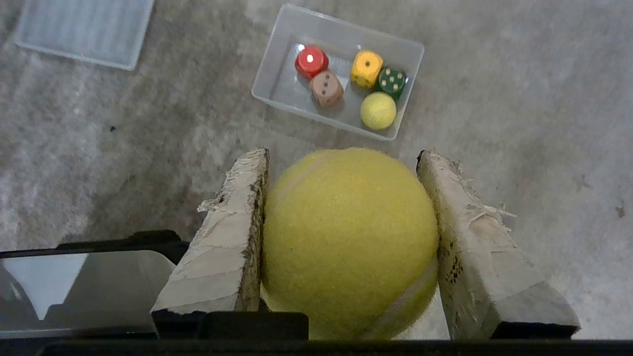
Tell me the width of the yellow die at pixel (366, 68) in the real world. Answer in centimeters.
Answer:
~5.2 cm
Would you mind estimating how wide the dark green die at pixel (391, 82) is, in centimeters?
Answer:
~4.9 cm
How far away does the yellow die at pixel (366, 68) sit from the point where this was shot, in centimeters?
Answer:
~56.7 cm
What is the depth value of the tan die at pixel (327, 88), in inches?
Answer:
~22.4 in
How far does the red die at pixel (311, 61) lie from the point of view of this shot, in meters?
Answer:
~0.574 m
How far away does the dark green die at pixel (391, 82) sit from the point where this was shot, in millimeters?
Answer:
~561 mm
